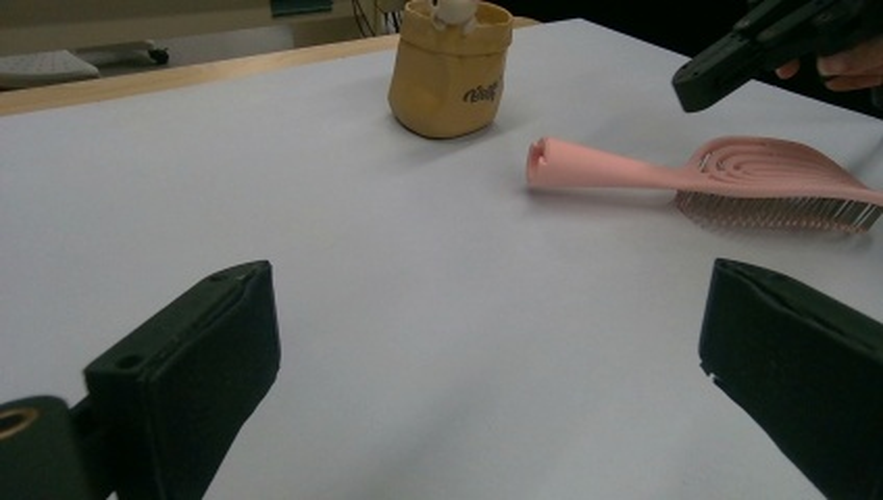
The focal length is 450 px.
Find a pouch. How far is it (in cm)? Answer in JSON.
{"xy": [448, 71], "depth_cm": 29.3}
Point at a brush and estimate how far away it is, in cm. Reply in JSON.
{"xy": [727, 182], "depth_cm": 27.0}
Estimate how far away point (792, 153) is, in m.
0.29
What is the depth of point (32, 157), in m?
0.26
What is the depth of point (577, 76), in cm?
46.2
